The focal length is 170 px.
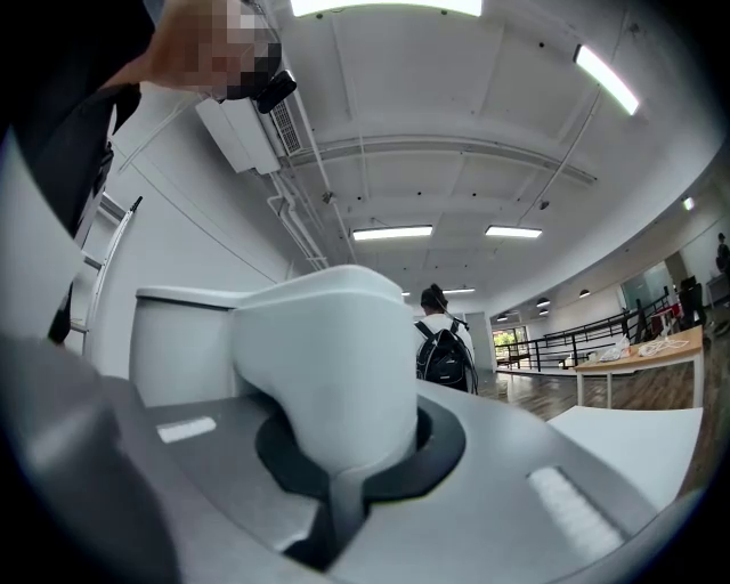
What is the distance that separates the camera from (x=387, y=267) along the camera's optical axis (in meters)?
5.506

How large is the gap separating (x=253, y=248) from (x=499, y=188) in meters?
4.009

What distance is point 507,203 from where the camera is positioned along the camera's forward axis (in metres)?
2.608

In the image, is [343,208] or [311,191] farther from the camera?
[343,208]

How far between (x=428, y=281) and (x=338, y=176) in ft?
15.593

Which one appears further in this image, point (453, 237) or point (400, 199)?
point (453, 237)

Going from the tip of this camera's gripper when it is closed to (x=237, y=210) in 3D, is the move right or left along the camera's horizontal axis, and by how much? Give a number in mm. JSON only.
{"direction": "left", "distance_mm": 1567}

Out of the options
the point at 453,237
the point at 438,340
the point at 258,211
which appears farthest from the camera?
the point at 453,237

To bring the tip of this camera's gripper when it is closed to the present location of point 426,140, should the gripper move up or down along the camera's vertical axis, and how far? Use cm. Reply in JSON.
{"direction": "up", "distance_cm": 172.1}

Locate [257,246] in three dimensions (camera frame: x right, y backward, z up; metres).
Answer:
(-1.508, -2.076, 0.557)

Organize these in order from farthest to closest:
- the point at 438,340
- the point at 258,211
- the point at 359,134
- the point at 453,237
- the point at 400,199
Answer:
the point at 453,237 → the point at 400,199 → the point at 258,211 → the point at 359,134 → the point at 438,340

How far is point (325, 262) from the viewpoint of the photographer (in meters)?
3.127

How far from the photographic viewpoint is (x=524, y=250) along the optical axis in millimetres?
3662

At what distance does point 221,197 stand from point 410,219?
123.41 inches

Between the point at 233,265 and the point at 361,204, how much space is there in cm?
228.5

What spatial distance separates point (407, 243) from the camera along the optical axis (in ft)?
13.713

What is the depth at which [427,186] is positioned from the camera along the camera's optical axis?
8.252 feet

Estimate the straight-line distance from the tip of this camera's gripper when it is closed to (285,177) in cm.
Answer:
226.9

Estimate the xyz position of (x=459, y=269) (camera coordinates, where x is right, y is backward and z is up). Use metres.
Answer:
(3.226, -5.636, 0.636)

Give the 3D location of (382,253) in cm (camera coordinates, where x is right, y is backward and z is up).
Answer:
(41.1, -467.8, 94.1)

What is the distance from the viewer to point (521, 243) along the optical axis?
358.5cm

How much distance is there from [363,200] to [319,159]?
1.433m

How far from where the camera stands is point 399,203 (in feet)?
9.482

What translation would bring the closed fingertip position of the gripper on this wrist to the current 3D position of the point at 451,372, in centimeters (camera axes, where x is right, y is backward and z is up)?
(44.9, -69.9, -39.7)

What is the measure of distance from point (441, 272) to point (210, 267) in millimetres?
6150

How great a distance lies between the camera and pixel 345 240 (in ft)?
13.207

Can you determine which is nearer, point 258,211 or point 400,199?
point 258,211
